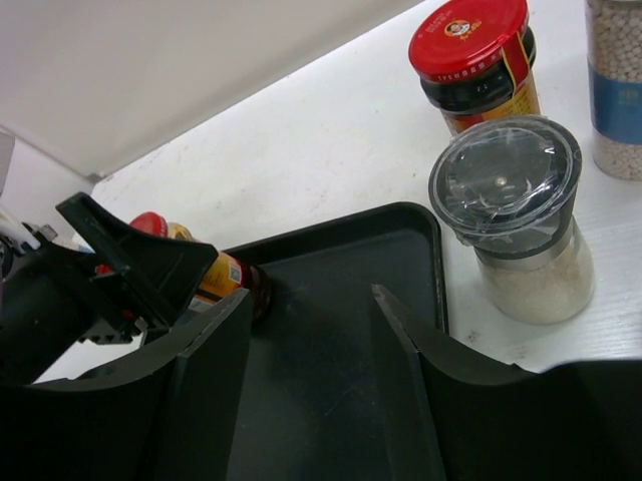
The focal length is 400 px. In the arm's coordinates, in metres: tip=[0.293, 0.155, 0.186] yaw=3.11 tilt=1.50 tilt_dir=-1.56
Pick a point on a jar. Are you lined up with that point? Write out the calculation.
Jar: at (471, 55)
Going straight down, the gripper lands at: (453, 391)
Gap right in the image ≈ 0.083 m
Gap up in the image ≈ 0.132 m
Image right, in the arm's axes = (cos(yaw), sin(yaw)) = (cos(3.11), sin(3.11)) = (-1.000, 0.032)
Image up, in the arm's axes = (-sin(yaw), cos(yaw)) = (-0.032, -1.000)
Move = gap right × image right + gap up × image up = 0.083 × (-1.000, 0.032) + 0.132 × (-0.032, -1.000) = (-0.087, -0.129) m
New position = tip + move = (0.293, 0.155) + (-0.087, -0.129) = (0.206, 0.026) m
Length of the move = √((-0.087)² + (-0.129)²) = 0.156 m
Lined up (within 0.02 m)? 0.156 ≥ 0.02, so no
